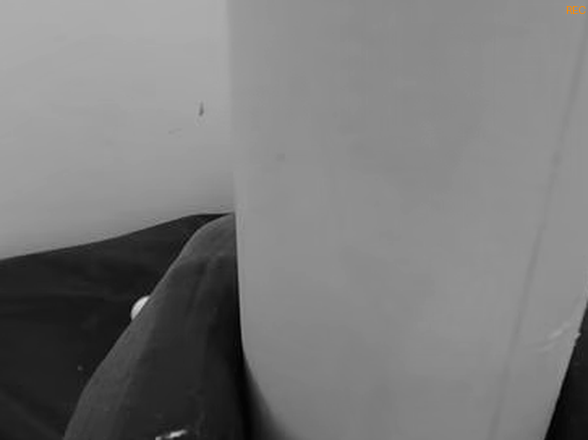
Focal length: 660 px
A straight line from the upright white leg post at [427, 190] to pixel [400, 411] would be 0.020 m long.
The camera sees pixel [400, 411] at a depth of 0.058 m.
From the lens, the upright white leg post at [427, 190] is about 0.052 m away.
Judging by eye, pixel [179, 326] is 0.065 m from the camera.
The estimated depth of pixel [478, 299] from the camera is 0.054 m.
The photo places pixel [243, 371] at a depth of 0.067 m.
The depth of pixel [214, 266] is 0.074 m.
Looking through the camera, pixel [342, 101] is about 0.051 m away.
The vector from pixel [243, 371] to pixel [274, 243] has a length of 0.017 m.
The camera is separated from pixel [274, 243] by 0.058 m.
